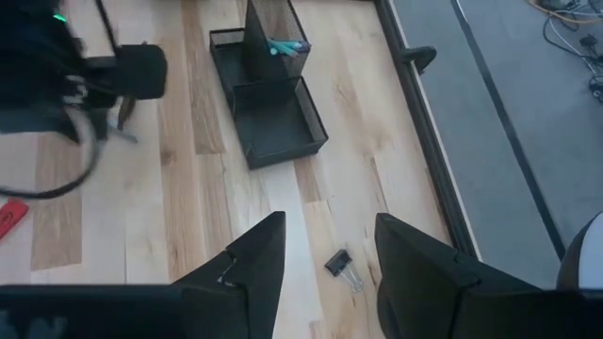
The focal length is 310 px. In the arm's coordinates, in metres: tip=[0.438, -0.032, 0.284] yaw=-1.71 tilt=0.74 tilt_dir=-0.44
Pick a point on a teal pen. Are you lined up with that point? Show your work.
Teal pen: pixel (285, 46)
Where the gripper would land if lowered straight down: (247, 263)
Offset right in the picture ≈ 0.021 m
Offset up in the picture ≈ 0.255 m
Picture right, in the arm's axes = (cos(yaw), sin(yaw)) = (cos(-1.71), sin(-1.71)) = (-0.139, -0.990)
Picture up, in the arm's axes = (-sin(yaw), cos(yaw)) = (0.990, -0.139)
Move = offset right * picture right + offset up * picture up = 0.021 * (-0.139, -0.990) + 0.255 * (0.990, -0.139) = (0.250, -0.056) m
New position = tip + move = (0.438, -0.032) + (0.250, -0.056) = (0.688, -0.088) m
Length of the move = sqrt(0.250^2 + (-0.056)^2) = 0.256 m
Lined up (within 0.02 m)? 0.256 >= 0.02, so no
